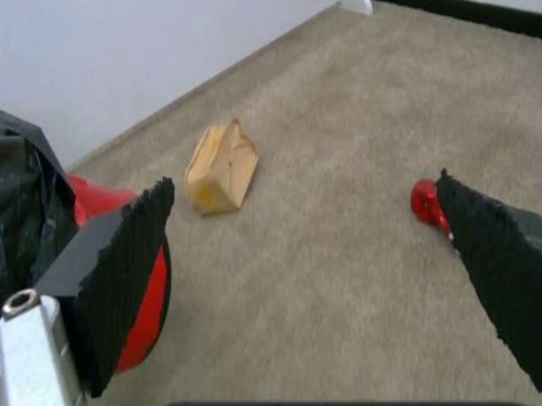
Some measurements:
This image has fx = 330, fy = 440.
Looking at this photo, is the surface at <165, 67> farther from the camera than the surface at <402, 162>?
yep
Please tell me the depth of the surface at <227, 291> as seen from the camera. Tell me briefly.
Estimated at 56.8 cm.
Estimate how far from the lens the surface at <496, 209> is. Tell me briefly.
Estimated at 9.3 cm.
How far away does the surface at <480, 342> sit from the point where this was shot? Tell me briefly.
About 45.4 cm from the camera.
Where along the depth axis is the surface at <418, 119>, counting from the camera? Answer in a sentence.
The camera is 76.7 cm from the surface at <418, 119>.
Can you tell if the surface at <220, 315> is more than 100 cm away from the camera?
nope
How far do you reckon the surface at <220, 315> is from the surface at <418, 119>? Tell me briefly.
approx 56.8 cm
